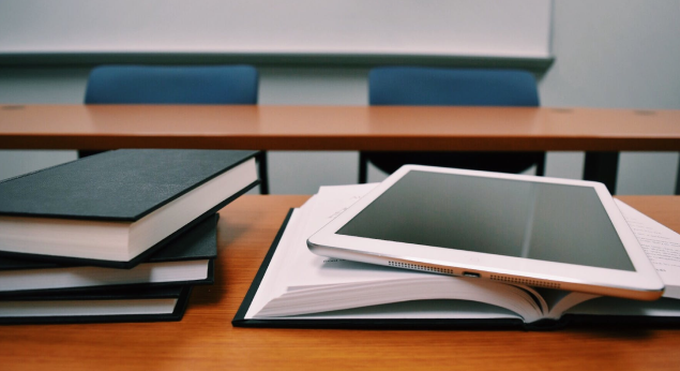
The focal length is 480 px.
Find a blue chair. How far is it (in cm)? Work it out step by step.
Position in the image: (453, 97)
Edge pixels: (369, 103), (537, 105)
Size in the image = sqrt((537 - 369)^2 + (105 - 103)^2) = 168 px
Physical size ≈ 38.2 cm
Depth = focal length * physical size / size in the image = 480 * 38.2 / 168 = 109.1 cm
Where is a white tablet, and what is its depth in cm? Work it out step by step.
Position in the image: (494, 233)
Edge pixels: (320, 229), (641, 249)
Size in the image = sqrt((641 - 320)^2 + (249 - 229)^2) = 322 px
Physical size ≈ 18.1 cm
Depth = focal length * physical size / size in the image = 480 * 18.1 / 322 = 27.0 cm
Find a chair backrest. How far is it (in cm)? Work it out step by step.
Position in the image: (172, 85)
Edge pixels: (87, 87), (256, 85)
Size in the image = sqrt((256 - 87)^2 + (87 - 85)^2) = 169 px
Physical size ≈ 38.2 cm
Depth = focal length * physical size / size in the image = 480 * 38.2 / 169 = 108.5 cm
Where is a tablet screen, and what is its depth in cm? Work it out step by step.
Position in the image: (495, 218)
Edge pixels: (358, 213), (617, 235)
Size in the image = sqrt((617 - 358)^2 + (235 - 213)^2) = 260 px
Physical size ≈ 15.7 cm
Depth = focal length * physical size / size in the image = 480 * 15.7 / 260 = 29.0 cm
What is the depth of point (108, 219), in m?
0.224
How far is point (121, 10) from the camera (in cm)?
142.3
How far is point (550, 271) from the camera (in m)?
0.229
